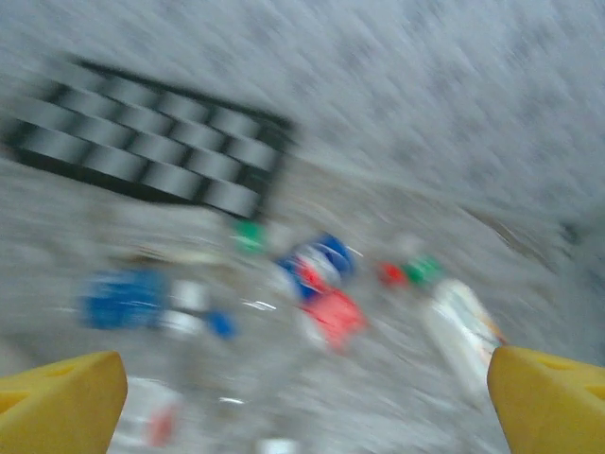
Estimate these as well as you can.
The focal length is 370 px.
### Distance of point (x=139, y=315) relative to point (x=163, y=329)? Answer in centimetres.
The distance is about 5.4 cm.

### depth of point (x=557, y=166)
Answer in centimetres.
Looks like 51.0 cm.

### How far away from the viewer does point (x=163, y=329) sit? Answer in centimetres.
I'd say 41.4 cm.

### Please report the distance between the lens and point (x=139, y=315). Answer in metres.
I'd estimate 0.367 m.

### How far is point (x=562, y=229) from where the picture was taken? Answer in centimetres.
Roughly 58.6 cm.

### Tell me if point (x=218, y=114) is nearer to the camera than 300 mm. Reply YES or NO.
NO.

